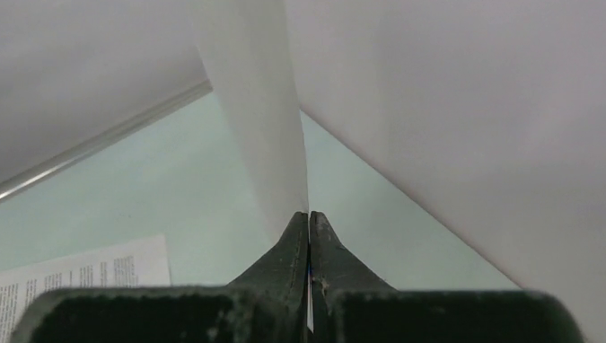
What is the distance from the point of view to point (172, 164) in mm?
628

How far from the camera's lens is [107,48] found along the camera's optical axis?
62.3 cm

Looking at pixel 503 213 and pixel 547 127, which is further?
pixel 503 213

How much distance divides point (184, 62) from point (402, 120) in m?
0.448

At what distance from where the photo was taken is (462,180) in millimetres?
499

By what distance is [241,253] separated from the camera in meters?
0.538

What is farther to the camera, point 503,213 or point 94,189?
point 94,189

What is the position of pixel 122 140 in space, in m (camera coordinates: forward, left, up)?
(0.653, 0.303, 0.052)

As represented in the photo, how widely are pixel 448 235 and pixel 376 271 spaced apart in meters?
0.126

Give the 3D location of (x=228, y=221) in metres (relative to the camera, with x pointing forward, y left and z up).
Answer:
(0.569, 0.109, -0.073)

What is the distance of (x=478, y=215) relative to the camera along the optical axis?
0.512 metres

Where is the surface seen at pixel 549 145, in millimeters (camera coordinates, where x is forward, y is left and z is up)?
(382, -249, 26)

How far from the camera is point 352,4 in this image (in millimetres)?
483

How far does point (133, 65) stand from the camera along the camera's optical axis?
675 mm

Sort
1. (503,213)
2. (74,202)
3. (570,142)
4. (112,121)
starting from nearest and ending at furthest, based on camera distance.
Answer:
(570,142)
(503,213)
(74,202)
(112,121)

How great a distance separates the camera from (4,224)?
1.821 feet

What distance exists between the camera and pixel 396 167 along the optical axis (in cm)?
59.1

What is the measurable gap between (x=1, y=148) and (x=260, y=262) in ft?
2.258

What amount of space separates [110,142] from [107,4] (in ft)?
0.720

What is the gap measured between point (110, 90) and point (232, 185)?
286mm

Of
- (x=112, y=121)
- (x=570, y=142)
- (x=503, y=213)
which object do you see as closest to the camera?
(x=570, y=142)

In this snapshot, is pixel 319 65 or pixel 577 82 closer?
pixel 577 82

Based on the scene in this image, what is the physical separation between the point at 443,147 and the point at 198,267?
36.1 centimetres
